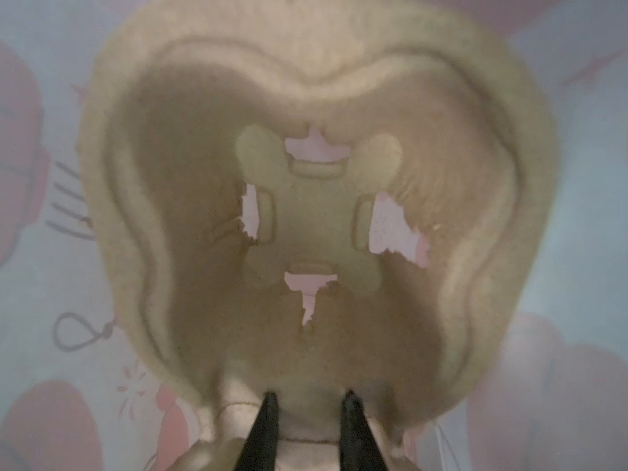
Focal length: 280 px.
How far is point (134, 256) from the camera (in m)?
0.072
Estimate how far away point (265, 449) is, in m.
0.068
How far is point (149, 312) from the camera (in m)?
0.077
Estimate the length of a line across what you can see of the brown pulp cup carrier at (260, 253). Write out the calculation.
Real size ≈ 9.9 cm
Edges: (101, 253), (535, 253)
Apparent size = 535 − 101 = 434 px
